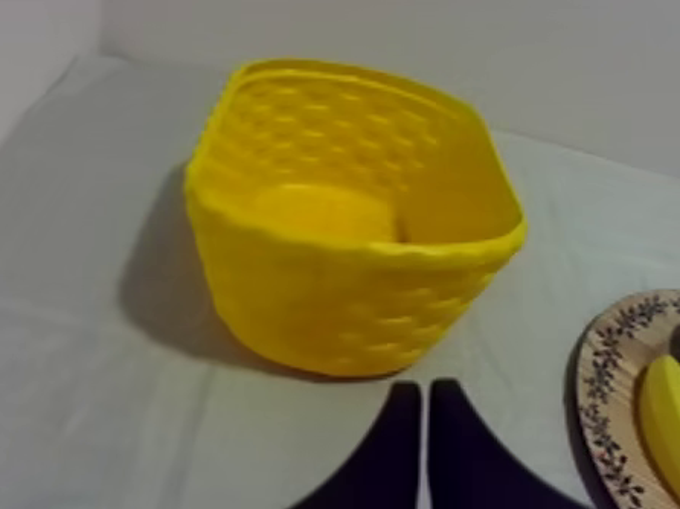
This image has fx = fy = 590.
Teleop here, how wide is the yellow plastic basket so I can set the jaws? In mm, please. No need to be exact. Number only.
174
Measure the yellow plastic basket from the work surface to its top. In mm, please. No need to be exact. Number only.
114
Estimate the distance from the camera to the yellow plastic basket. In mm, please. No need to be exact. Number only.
483
